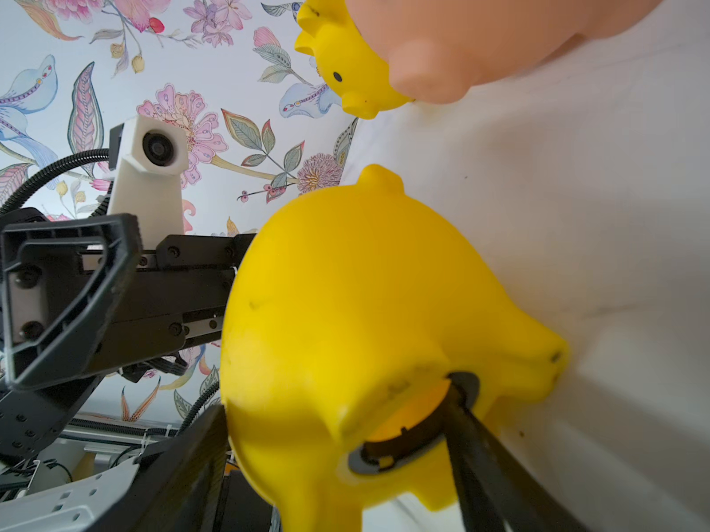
The approach depth from the fingertips to the smudged pink piggy bank seen at x=449, y=45 is about 2.0 inches.
To bring the tool in line with the smudged pink piggy bank seen at x=449, y=45, nudge it right.
The horizontal offset in the image from the tool tip to the yellow piggy bank seen at x=372, y=311 is 0.3 inches to the right.
